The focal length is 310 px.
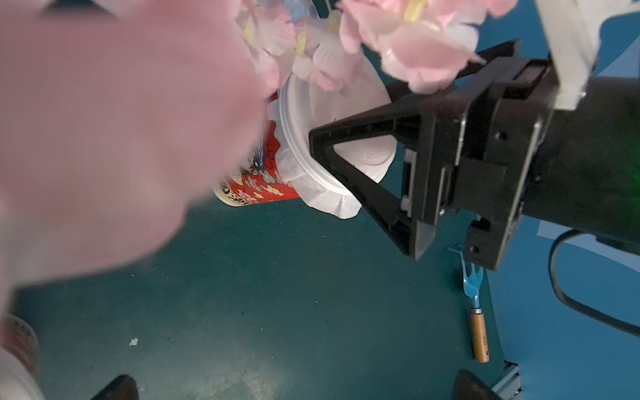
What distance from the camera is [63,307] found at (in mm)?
228

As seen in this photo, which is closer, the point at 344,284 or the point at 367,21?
the point at 367,21

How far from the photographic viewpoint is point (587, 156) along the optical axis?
0.116 meters

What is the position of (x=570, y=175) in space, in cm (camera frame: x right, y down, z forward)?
(8.8, -0.8, 11.9)

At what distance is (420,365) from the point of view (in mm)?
490

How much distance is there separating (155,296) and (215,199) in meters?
0.099

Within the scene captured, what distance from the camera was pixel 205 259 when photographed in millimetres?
301

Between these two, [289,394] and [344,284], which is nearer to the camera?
[289,394]

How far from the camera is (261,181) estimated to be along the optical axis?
0.233 metres

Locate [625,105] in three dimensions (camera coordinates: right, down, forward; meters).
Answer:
(0.099, -0.029, 0.111)

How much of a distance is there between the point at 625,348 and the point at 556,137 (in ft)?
2.041

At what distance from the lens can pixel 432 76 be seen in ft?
0.298

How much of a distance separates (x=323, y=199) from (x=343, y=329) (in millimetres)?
280

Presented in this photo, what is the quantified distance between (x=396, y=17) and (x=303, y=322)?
1.108ft

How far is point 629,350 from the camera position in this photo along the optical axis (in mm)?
535

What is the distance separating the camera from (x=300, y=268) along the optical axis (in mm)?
371

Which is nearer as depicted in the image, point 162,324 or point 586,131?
point 586,131
